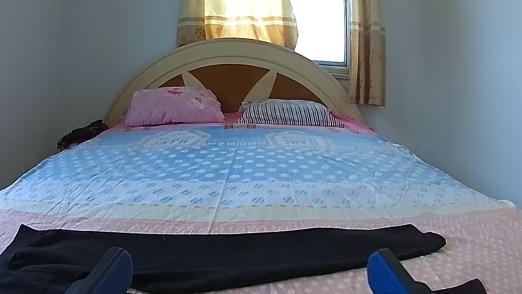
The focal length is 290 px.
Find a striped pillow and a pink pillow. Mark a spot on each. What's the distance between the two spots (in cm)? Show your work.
Striped pillow: pixel (264, 111), depth ~ 174.8 cm
Pink pillow: pixel (161, 105), depth ~ 158.9 cm
Gap in the image plane ~ 60.9 cm
Depth gap = 174.8 - 158.9 = 15.9 cm
Distance = sqrt(gap in the image plane**2 + depth gap**2) = sqrt(60.9**2 + 15.9**2) = 62.9 cm
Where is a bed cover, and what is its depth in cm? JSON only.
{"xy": [228, 178], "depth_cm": 84.0}
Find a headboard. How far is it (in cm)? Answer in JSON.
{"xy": [239, 69], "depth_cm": 194.1}
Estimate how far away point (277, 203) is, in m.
0.676
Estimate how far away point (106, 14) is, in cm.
182.7
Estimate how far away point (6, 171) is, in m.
1.361
